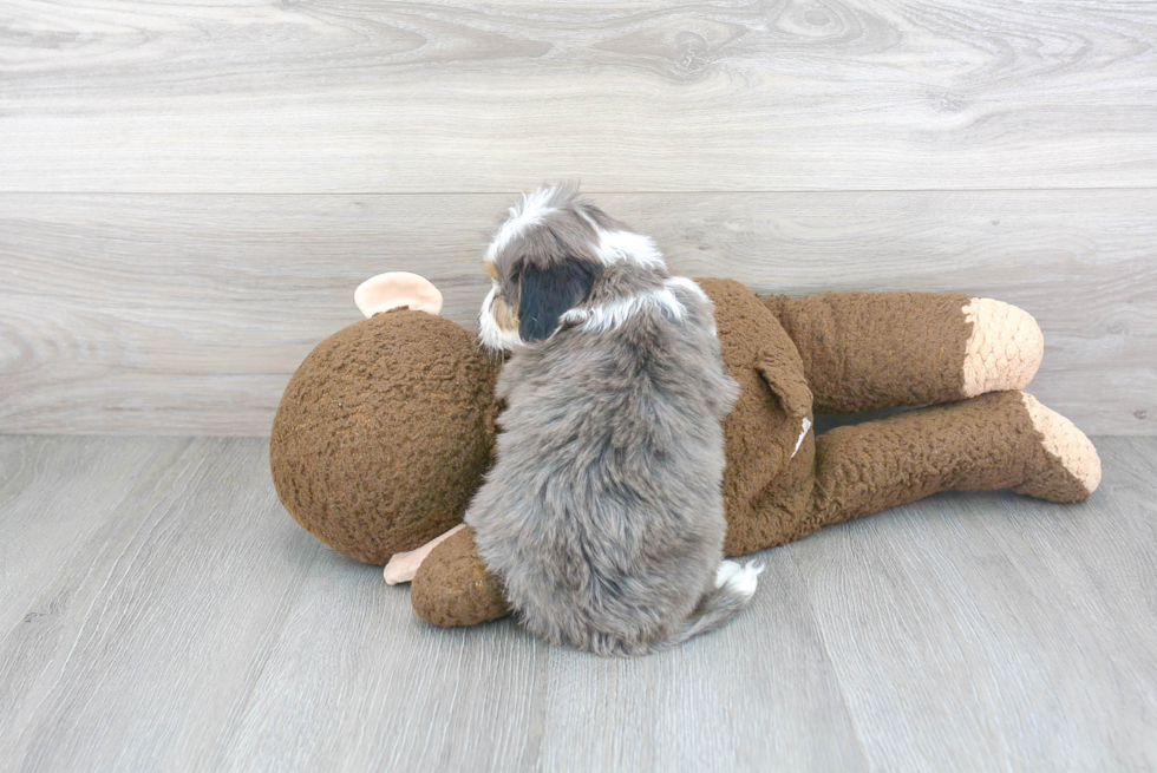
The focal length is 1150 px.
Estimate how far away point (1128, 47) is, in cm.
83.4
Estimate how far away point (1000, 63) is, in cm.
83.6
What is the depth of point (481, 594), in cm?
70.2
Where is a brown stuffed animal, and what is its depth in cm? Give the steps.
Pixel: (783, 480)
Edges: (269, 451), (1060, 416)
Apparent size = √((1060 − 269)² + (451 − 416)²) = 792 px
Actual size ≈ 54.0 cm
Depth = focal length × actual size / apparent size = 1150 × 54.0 / 792 = 78.4 cm
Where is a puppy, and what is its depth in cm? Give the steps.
Pixel: (603, 434)
Edges: (568, 187), (635, 654)
Apparent size = √((635 − 568)² + (654 − 187)²) = 472 px
Actual size ≈ 28.2 cm
Depth = focal length × actual size / apparent size = 1150 × 28.2 / 472 = 68.7 cm
